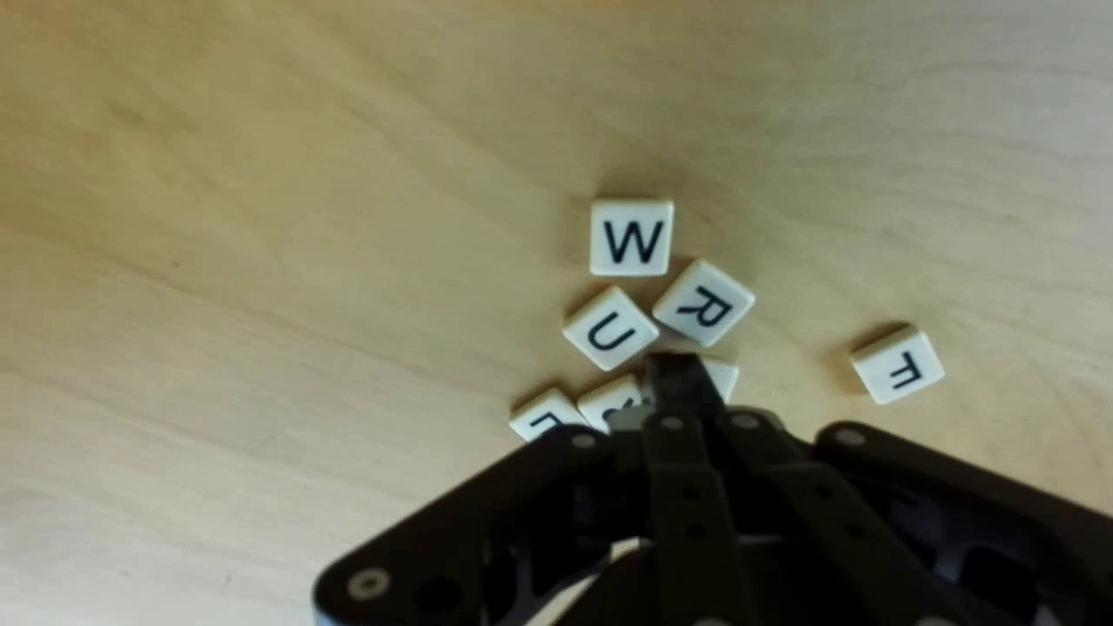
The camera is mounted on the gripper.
Depth estimate for the tile @ column 631, row 223, please. In millimeters, please. Reply in plain English. Answer: The distance between the lens and the tile @ column 631, row 223 is 145 mm.
Give your best guess for how wide the tile @ column 631, row 223 is. In millimeters, please. Reply in plain English. Answer: The tile @ column 631, row 223 measures 18 mm across.
